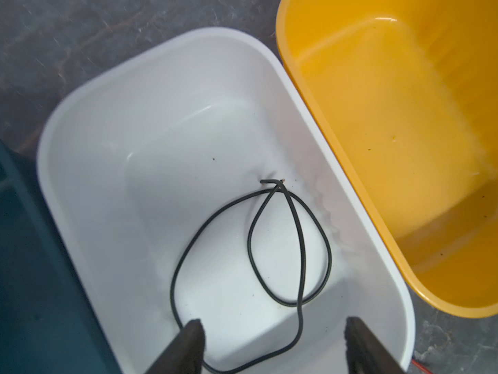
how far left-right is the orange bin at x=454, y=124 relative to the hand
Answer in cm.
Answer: 17.7 centimeters right
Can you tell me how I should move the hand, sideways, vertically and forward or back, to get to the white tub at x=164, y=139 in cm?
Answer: 9.1 centimeters left, 4.3 centimeters up, 14.5 centimeters forward
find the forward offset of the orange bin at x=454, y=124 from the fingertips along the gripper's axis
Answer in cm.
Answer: around 16.3 centimeters
